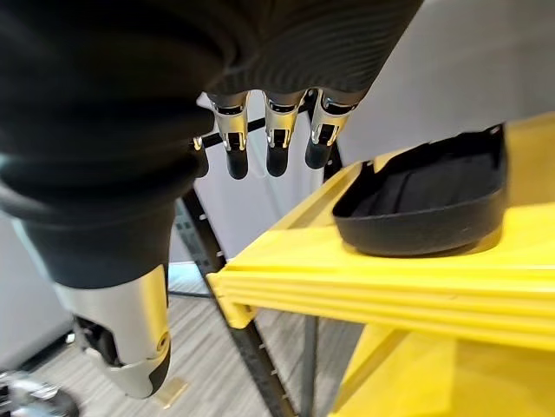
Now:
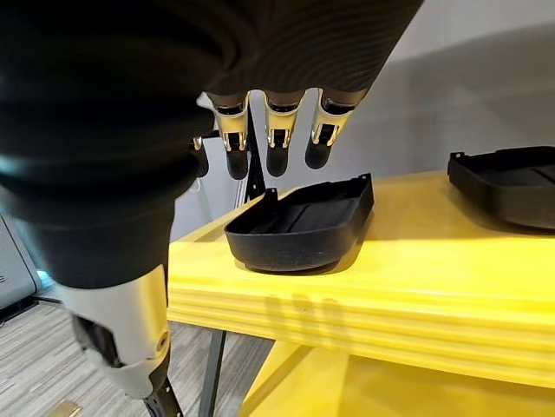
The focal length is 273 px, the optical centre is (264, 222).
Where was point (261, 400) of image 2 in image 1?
[361, 383]
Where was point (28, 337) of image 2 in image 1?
hidden
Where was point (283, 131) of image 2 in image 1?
on the gripper
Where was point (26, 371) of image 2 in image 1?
hidden
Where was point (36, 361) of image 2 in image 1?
hidden
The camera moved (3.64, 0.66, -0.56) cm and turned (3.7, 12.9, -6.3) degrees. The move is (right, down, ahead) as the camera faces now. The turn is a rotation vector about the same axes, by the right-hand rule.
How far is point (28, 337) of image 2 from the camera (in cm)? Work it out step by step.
Match in image 1: hidden, so can't triangulate
Depth by eye ≈ 143.9 cm
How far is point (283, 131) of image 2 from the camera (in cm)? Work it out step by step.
Match in image 1: it moves with the camera, so can't triangulate
Depth by eye ≈ 17.7 cm
